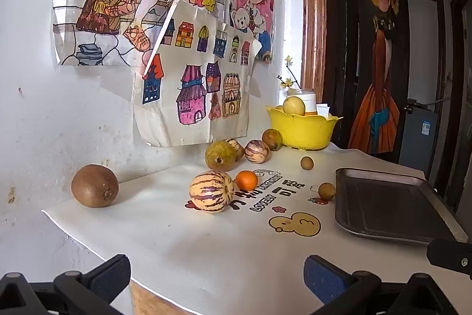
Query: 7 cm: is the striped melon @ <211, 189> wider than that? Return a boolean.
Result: False
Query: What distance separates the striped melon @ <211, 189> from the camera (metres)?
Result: 0.304 m.
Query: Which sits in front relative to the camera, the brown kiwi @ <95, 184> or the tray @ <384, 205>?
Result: The brown kiwi.
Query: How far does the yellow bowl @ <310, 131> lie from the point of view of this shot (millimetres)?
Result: 647 mm.
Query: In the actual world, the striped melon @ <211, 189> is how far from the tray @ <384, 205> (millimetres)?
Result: 276 mm.
